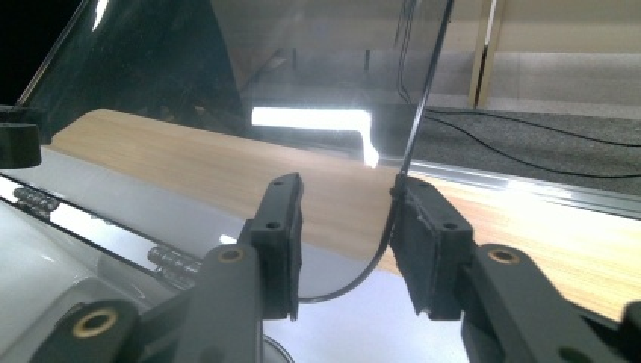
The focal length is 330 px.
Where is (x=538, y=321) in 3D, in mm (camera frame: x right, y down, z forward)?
(34, 22, 51)

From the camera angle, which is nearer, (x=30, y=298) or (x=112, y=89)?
(x=112, y=89)

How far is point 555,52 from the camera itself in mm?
1057

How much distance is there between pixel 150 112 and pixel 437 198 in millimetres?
166

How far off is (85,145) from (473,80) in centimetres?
132.6

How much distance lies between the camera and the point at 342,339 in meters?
0.18

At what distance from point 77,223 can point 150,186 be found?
3.6cm

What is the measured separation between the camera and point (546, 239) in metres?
0.22

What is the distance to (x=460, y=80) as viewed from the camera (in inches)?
56.76

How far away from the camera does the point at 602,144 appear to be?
43.52 inches

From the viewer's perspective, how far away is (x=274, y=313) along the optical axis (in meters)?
0.08

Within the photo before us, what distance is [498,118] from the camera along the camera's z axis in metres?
1.26

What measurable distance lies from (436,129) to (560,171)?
0.43 m

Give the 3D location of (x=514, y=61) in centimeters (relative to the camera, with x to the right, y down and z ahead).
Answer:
(74.7, -46.1, 124.3)

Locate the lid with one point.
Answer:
(227, 68)

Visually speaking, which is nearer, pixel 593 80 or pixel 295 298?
pixel 295 298

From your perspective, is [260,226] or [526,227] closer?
[260,226]

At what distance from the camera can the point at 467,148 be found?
1.19 metres
